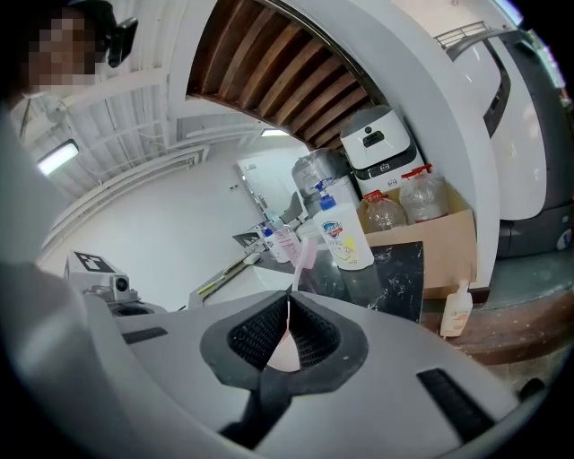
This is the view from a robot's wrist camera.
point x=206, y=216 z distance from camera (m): 2.264
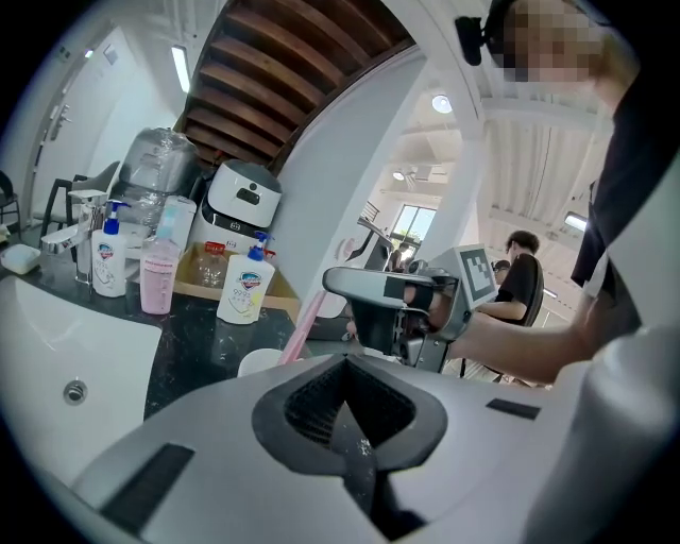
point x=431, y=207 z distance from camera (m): 5.170
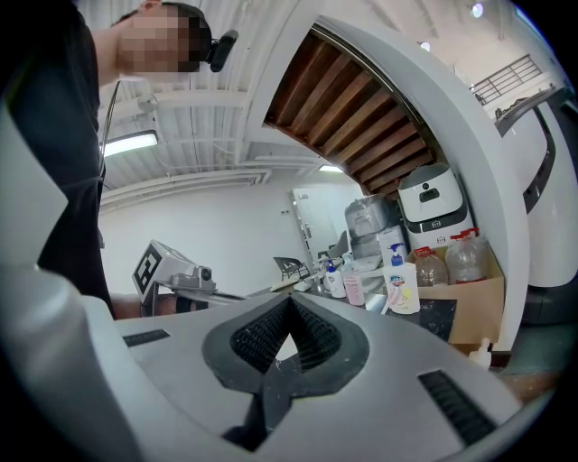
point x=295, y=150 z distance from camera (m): 2.486
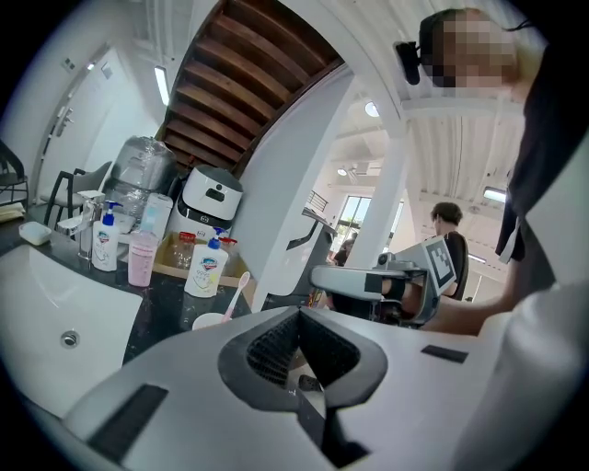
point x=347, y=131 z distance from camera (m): 4.360
